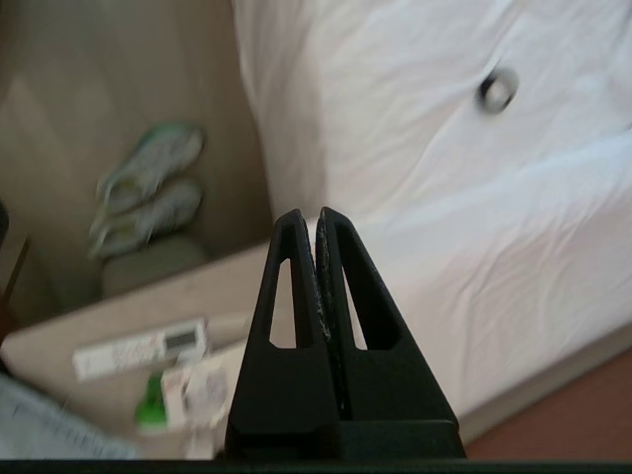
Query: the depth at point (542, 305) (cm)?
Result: 81.9 cm
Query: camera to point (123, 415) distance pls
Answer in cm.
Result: 69.9 cm
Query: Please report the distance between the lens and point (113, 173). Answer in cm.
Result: 103.2 cm
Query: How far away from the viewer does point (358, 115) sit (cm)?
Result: 61.2 cm
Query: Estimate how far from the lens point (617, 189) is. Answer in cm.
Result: 78.2 cm
